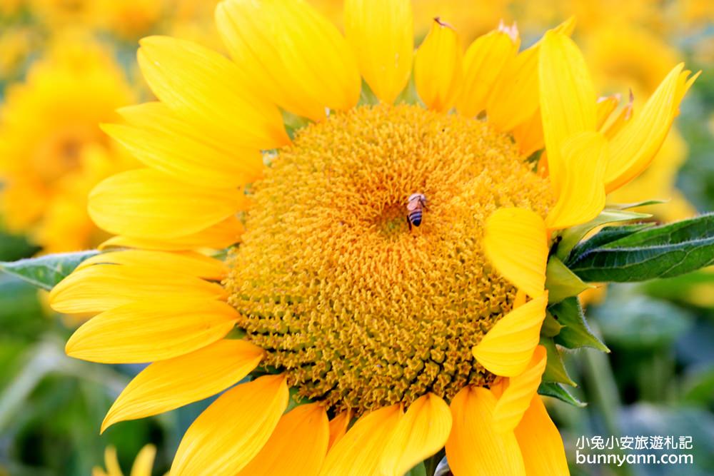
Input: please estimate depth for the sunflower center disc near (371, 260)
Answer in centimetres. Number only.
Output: 40.7
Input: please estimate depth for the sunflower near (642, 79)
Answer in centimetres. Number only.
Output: 102.1
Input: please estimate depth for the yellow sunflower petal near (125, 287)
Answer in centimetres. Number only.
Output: 41.6
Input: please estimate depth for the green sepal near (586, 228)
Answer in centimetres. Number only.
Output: 38.2
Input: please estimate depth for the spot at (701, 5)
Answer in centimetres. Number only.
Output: 108.9
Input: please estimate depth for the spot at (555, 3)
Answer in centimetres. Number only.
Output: 121.2
